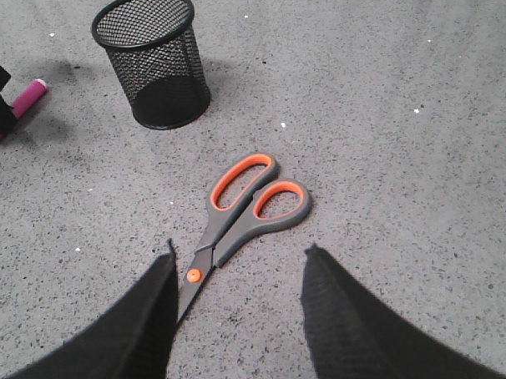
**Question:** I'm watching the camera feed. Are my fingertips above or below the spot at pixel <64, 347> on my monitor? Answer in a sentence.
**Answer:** The fingertips appear above the spot at pixel <64, 347> in the photo.

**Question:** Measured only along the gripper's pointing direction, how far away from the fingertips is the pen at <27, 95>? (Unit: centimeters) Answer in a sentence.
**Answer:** Ignoring sideways offset, the pen at <27, 95> is ahead of the fingertips along the approach axis by 35.1 cm.

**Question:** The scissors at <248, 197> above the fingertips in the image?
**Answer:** Yes.

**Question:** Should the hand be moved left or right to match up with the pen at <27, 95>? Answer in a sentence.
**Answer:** From the hand's current position, the pen at <27, 95> is to the left.

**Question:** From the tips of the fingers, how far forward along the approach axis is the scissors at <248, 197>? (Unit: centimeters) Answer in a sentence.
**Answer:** Looking down the gripper's axis, the fingertips are behind the scissors at <248, 197> by 19.8 cm.

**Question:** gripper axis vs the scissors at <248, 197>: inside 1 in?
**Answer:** No.

